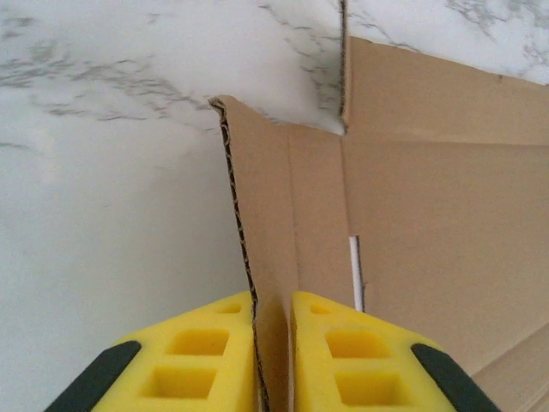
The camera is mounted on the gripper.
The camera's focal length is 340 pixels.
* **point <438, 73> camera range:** 215 mm
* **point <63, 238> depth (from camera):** 103 mm
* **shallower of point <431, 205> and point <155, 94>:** point <155, 94>
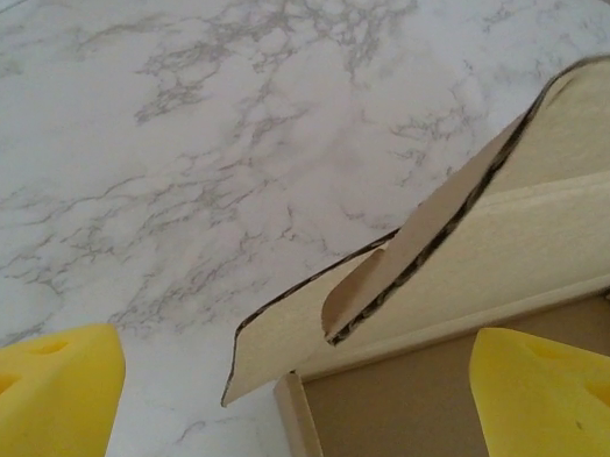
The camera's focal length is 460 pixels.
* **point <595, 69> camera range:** 65 mm
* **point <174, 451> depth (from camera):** 256 mm
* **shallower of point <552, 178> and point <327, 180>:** point <552, 178>
